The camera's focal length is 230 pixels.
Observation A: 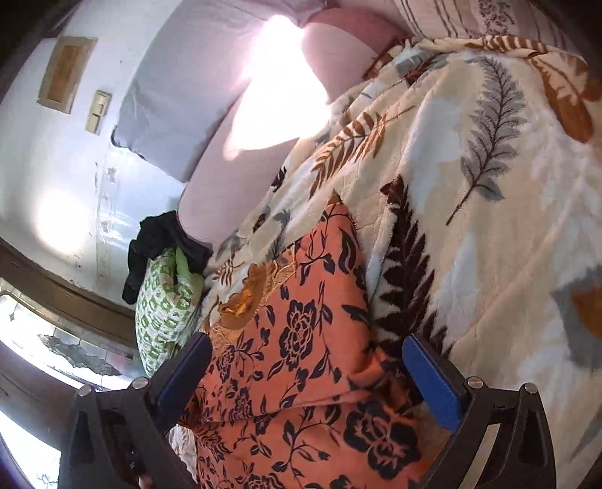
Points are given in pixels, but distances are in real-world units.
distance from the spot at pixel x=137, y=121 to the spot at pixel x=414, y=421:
838 mm
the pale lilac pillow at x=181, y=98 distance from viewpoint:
422 mm
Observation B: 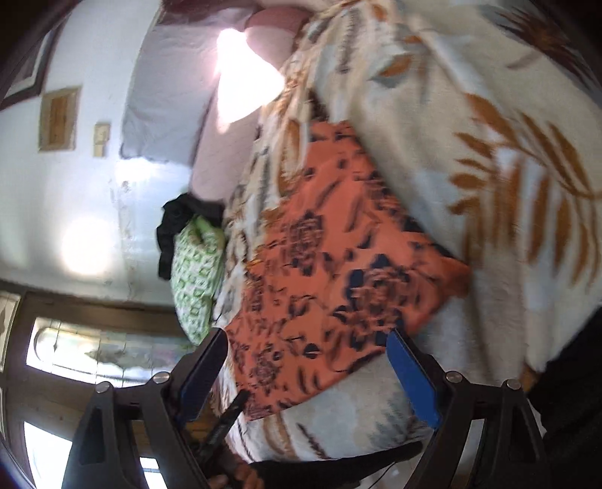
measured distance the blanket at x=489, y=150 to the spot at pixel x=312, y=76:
391 mm
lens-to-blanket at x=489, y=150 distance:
100 mm
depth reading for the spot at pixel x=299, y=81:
400 mm
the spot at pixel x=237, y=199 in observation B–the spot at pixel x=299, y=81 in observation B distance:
424 mm
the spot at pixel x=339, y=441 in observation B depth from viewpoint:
210 mm
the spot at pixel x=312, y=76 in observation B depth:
339 mm
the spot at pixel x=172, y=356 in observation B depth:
1178 mm
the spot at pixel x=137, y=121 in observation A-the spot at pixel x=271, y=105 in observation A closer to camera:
the spot at pixel x=271, y=105 in observation A
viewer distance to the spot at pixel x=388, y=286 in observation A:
187 mm
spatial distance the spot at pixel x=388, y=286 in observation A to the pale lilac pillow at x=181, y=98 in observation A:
641 mm
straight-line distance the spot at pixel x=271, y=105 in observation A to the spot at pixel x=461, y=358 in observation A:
486 mm
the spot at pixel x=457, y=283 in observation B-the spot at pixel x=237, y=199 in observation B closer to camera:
the spot at pixel x=457, y=283 in observation B
